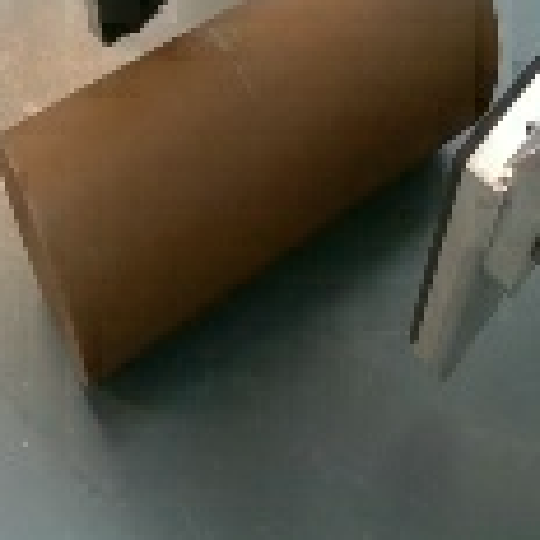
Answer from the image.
Question: How far from the camera would you say the spot at pixel <230, 230> is? Tell me briefly.
Answer: Looks like 0.135 metres.

Question: How far off is the spot at pixel <104, 505> from whoever took this picture? Tell me briefly.
Answer: About 0.139 metres from the camera.

Question: I want to know how far the spot at pixel <467, 86> is from the camera. Answer in a sentence.
Answer: It's 0.158 metres away.

Question: Depth reading at the spot at pixel <239, 318>? Answer in a sentence.
Answer: I'd estimate 0.159 metres.

